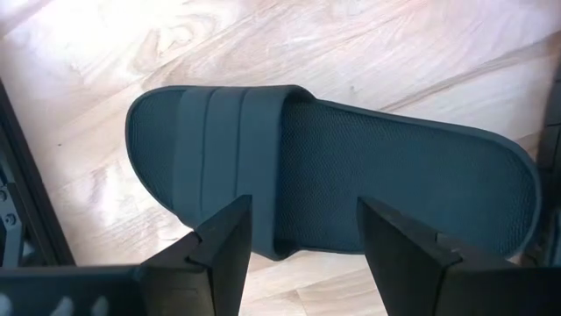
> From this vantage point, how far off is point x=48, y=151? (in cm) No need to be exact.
24
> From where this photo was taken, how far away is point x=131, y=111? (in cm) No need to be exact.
20
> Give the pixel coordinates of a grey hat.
no grey hat in view
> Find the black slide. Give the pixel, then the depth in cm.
x=333, y=171, 18 cm
